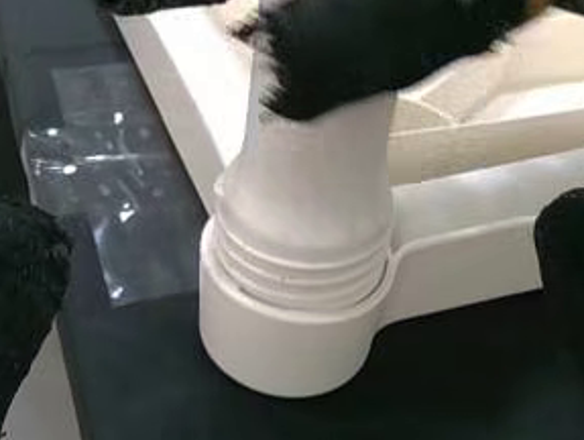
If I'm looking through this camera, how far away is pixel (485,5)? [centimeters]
Pixel (485,5) sits about 16.1 centimeters away.
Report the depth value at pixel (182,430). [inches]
10.0 inches.
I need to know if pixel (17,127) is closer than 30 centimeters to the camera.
No.
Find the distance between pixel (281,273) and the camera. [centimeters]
The camera is 23.2 centimeters from pixel (281,273).
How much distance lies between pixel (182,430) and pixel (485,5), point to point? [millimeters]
Straight line: 158 millimeters.
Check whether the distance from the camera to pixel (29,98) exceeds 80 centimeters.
No.
